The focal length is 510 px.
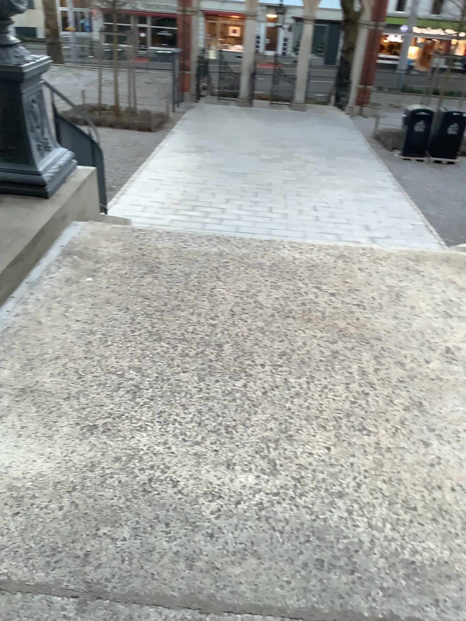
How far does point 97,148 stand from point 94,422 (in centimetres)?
270

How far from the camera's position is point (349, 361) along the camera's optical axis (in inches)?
90.8

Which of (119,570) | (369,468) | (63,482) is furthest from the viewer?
(369,468)

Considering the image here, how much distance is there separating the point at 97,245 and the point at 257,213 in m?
1.41

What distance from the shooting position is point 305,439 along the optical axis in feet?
6.18

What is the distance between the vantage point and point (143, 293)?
270 cm

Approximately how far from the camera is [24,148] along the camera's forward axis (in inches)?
127

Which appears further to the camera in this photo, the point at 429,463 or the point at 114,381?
the point at 114,381

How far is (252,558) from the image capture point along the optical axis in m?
1.47

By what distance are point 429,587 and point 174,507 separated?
767 millimetres

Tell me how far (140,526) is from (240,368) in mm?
839

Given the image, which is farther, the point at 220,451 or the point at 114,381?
the point at 114,381

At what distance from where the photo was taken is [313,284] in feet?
9.58

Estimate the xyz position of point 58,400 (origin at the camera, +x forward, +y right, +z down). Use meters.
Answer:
(1.98, -0.67, 0.37)

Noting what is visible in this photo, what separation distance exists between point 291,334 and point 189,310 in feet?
1.74

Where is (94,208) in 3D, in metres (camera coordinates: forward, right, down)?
(3.88, -1.04, -0.72)

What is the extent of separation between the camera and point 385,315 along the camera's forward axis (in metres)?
2.66

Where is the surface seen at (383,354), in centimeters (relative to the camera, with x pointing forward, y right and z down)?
(237, 70, 23)

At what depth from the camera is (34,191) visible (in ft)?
10.7

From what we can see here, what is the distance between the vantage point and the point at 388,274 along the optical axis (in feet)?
10.1

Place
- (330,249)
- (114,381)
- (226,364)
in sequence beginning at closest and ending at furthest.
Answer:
(114,381) → (226,364) → (330,249)

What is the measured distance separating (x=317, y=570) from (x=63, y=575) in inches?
27.8

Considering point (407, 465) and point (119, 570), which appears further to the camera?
point (407, 465)
